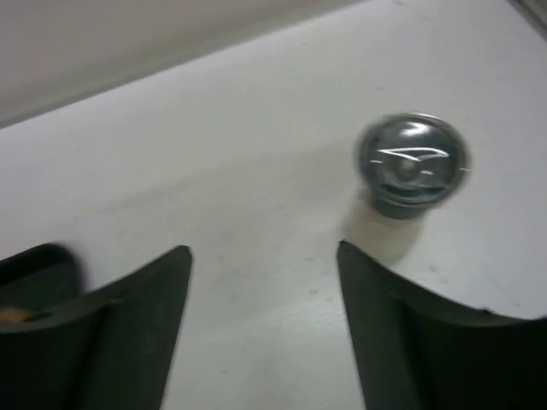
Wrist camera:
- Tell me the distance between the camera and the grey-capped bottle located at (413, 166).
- 19.2 cm.
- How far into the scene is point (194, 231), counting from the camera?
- It's roughly 34.8 cm from the lens.
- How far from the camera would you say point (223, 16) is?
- That's 41.0 cm.
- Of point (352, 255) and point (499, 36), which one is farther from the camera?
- It would be point (499, 36).
